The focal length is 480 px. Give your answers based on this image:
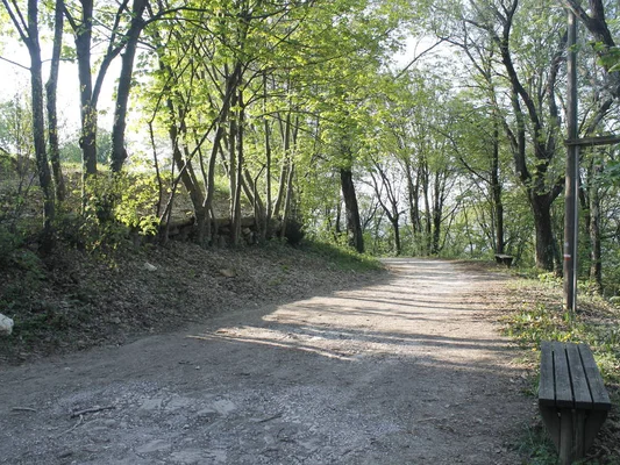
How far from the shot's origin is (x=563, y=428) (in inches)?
130

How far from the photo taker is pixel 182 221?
11441mm

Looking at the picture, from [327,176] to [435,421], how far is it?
23.8 meters

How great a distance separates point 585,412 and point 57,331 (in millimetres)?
5806

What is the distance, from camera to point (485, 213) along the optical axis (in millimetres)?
42200

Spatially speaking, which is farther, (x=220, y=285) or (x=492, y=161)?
(x=492, y=161)

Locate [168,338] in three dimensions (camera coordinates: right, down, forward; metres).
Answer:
(-1.94, 1.46, 6.64)

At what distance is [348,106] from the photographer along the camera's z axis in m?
12.1

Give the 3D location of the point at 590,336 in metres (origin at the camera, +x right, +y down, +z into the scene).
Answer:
(3.77, 1.40, 6.51)

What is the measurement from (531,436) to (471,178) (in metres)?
27.7

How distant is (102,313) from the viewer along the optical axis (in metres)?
6.94

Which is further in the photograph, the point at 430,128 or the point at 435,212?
the point at 435,212

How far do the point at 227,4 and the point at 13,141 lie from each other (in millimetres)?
4310

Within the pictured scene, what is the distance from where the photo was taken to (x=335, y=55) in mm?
11156

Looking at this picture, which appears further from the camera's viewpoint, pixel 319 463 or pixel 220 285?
pixel 220 285

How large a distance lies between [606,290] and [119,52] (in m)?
17.4

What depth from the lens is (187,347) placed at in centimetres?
620

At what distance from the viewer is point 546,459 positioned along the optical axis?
3.31 m

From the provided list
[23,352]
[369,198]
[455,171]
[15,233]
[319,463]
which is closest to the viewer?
[319,463]

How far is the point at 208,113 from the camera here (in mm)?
10893

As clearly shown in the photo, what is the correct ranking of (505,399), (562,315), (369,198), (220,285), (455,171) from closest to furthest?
(505,399) → (562,315) → (220,285) → (455,171) → (369,198)

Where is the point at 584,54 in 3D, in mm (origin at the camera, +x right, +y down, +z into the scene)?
(7012, -4560, 12366)

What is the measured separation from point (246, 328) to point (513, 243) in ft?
109
